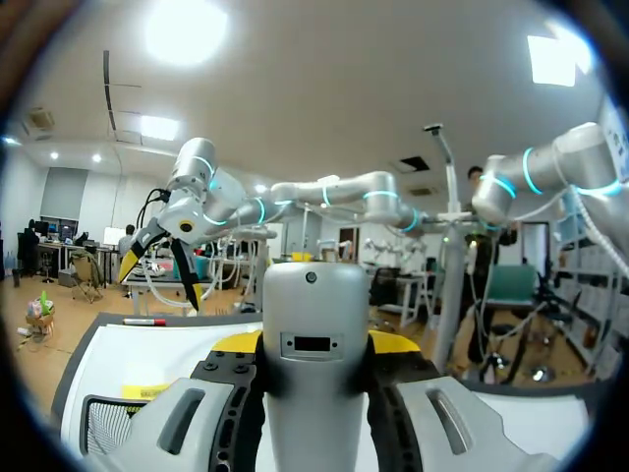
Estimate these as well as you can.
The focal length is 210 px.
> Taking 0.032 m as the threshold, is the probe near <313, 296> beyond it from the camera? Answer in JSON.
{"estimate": true}
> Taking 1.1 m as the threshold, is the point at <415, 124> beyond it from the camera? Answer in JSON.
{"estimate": true}
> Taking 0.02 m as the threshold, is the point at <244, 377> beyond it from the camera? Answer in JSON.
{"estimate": true}
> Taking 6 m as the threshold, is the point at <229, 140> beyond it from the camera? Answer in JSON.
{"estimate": false}
